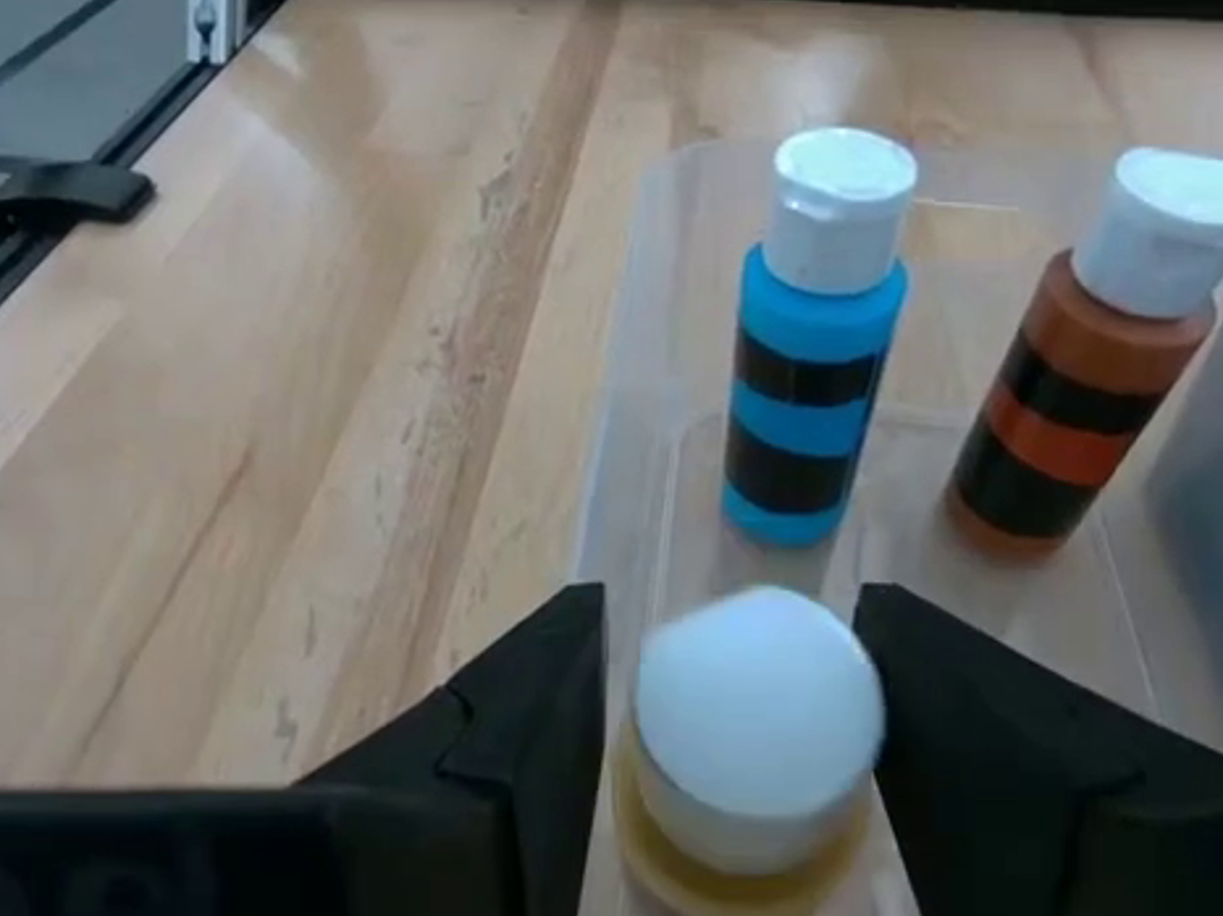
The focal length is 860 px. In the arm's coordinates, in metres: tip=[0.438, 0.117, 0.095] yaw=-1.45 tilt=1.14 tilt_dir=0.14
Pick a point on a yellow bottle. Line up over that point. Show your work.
Yellow bottle: at (751, 741)
Where the gripper would land: (707, 883)
Offset right in the image: about 0.001 m
Offset up in the image: about -0.022 m (as if seen from straight overhead; perspective puts the point's pixel above the landing spot)
Image right, in the arm's axes = (cos(yaw), sin(yaw)) = (cos(-1.45), sin(-1.45)) = (0.121, -0.993)
Image up, in the arm's axes = (-sin(yaw), cos(yaw)) = (0.993, 0.121)
Move = offset right * image right + offset up * image up = 0.001 * (0.121, -0.993) + (-0.022) * (0.993, 0.121) = (-0.022, -0.004) m
Goal = tip + move = (0.438, 0.117) + (-0.022, -0.004) = (0.416, 0.113) m
Distance to move = sqrt((-0.022)^2 + (-0.004)^2) = 0.022 m
Lined up before the move (within 0.02 m)? 0.022 >= 0.02, so no
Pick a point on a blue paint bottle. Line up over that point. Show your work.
Blue paint bottle: at (812, 334)
Where the gripper would land: (707, 883)
Offset right in the image: about 0.024 m
Offset up in the image: about 0.079 m
Image right, in the arm's axes = (cos(yaw), sin(yaw)) = (cos(-1.45), sin(-1.45)) = (0.121, -0.993)
Image up, in the arm's axes = (-sin(yaw), cos(yaw)) = (0.993, 0.121)
Move = offset right * image right + offset up * image up = 0.024 * (0.121, -0.993) + 0.079 * (0.993, 0.121) = (0.081, -0.014) m
Goal = tip + move = (0.438, 0.117) + (0.081, -0.014) = (0.519, 0.103) m
Distance to move = sqrt(0.081^2 + (-0.014)^2) = 0.082 m
Lined up before the move (within 0.02 m)? 0.082 >= 0.02, so no
